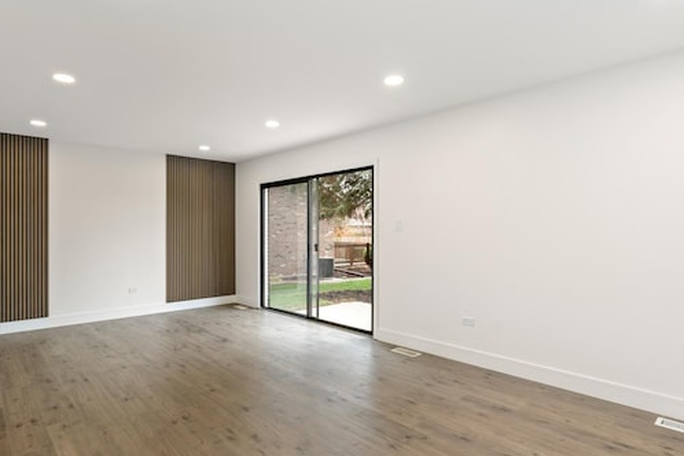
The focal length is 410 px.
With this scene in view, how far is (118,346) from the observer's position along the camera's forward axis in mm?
4534

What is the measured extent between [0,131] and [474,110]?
222 inches

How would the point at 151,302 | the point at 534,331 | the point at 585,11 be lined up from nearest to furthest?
the point at 585,11
the point at 534,331
the point at 151,302

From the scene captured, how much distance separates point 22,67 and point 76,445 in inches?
107

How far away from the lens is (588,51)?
2.96 metres

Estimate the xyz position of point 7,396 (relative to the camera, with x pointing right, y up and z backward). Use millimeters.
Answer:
(-2662, -1335, -3147)

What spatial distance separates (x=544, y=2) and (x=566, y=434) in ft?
8.57

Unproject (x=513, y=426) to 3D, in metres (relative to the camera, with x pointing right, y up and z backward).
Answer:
(1.12, -1.31, -2.84)

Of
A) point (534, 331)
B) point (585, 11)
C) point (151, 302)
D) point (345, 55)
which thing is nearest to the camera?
point (585, 11)

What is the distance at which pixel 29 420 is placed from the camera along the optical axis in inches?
108

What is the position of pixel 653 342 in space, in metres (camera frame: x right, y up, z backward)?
(2.22, -0.82, -3.12)

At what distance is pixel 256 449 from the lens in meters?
2.46

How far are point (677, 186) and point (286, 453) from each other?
3.18 m

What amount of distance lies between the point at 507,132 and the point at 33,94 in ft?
14.3

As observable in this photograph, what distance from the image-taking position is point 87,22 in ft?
7.67

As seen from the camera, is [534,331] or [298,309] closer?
[534,331]

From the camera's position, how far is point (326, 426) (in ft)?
9.10

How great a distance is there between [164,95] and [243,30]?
1.56 metres

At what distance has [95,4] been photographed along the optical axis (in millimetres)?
2154

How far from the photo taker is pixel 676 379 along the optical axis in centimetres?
303

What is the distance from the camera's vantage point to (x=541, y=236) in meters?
3.66

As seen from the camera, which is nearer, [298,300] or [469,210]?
[469,210]

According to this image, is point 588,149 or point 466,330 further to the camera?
point 466,330
